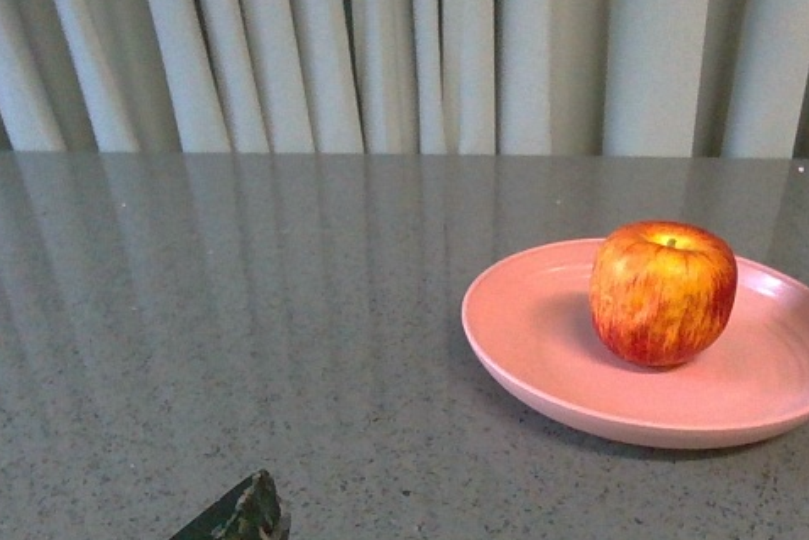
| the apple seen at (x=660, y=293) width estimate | 3 inches. |
